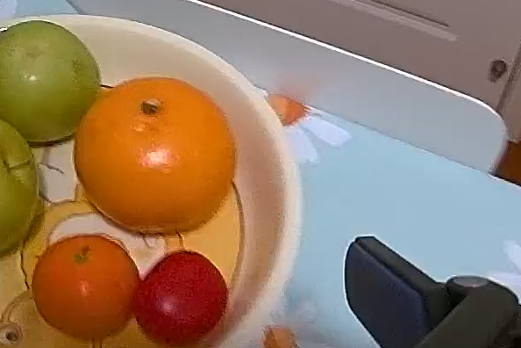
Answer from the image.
Estimate the distance between the camera and the small red tomato at (179, 302). Report lengths in inches. Roughly is fine.
Answer:
The small red tomato at (179, 302) sits about 8 inches away.
